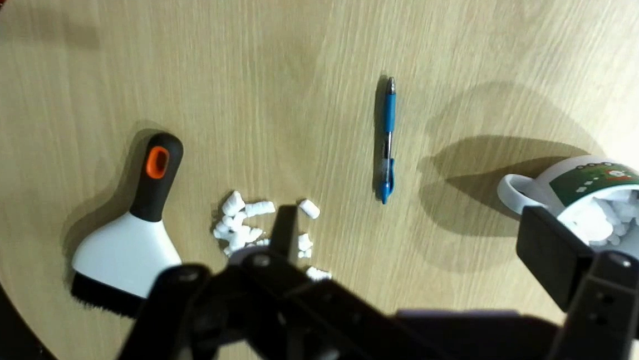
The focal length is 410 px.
The surface at column 82, row 209 to the surface at column 483, row 301, how far?
509 millimeters

Find how much deeper the surface at column 426, row 308 is than the surface at column 406, row 53 in this image.
155 millimeters

Camera-wise, the surface at column 530, row 131 or the surface at column 519, row 305, which is closer?
the surface at column 530, row 131

Where along the depth axis is the surface at column 36, row 284, counting from the camera?
562 millimeters

How far back from the lens is the surface at column 483, row 301?
520 millimeters

